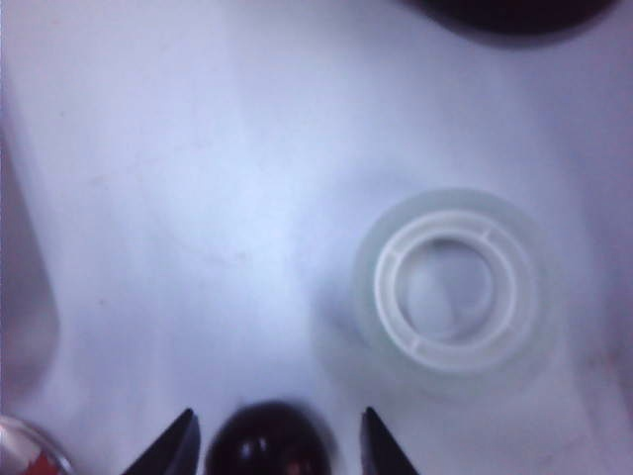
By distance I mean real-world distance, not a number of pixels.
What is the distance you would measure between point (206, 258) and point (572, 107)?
109mm

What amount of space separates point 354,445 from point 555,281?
67 millimetres

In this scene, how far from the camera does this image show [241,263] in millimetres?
128

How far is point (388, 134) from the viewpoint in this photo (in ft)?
0.418

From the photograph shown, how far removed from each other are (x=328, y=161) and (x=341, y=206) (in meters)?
0.014

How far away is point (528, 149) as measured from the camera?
0.400 ft

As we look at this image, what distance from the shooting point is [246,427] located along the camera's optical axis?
10.8cm

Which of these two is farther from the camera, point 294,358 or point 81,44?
point 81,44

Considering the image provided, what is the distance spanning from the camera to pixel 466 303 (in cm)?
11.8

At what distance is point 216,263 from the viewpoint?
5.07 inches

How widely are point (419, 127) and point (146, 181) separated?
82 millimetres

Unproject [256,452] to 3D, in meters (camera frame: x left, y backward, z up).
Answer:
(0.015, -0.105, -0.050)

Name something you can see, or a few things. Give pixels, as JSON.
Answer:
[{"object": "white ring", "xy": [448, 287]}]

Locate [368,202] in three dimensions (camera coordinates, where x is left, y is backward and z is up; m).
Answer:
(-0.013, -0.126, 0.009)

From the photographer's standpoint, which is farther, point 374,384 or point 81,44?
point 81,44

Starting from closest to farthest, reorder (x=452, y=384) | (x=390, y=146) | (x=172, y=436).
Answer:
(x=172, y=436), (x=452, y=384), (x=390, y=146)

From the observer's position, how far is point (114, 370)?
12.8cm

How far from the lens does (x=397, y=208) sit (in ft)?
0.360
